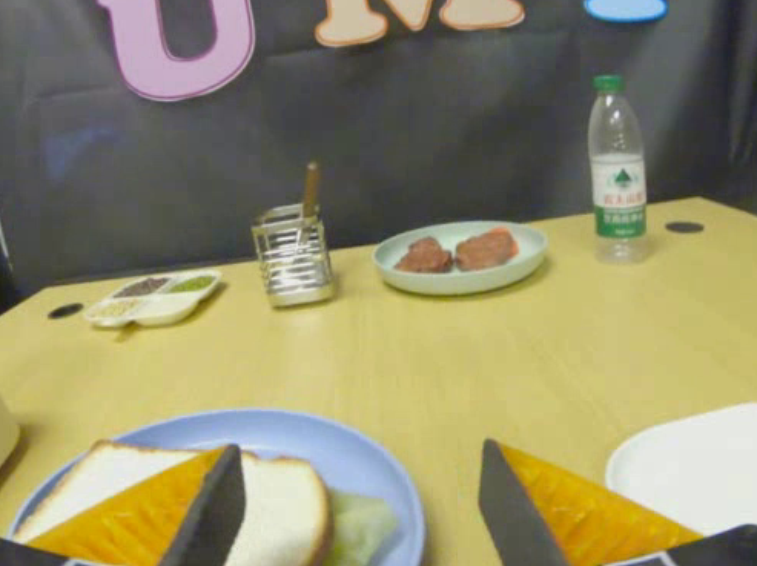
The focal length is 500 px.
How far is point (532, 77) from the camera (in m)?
0.792
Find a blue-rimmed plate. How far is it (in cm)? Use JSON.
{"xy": [329, 442], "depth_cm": 27.8}
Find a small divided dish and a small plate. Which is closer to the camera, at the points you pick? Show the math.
Small divided dish: pixel (151, 299), depth ≈ 60.9 cm
Small plate: pixel (416, 281), depth ≈ 53.2 cm
Compare the depths: 53.2 < 60.9
Closer to the camera: small plate
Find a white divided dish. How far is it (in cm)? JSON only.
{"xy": [745, 465], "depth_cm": 19.3}
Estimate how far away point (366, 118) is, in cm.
82.5
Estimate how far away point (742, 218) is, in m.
0.619
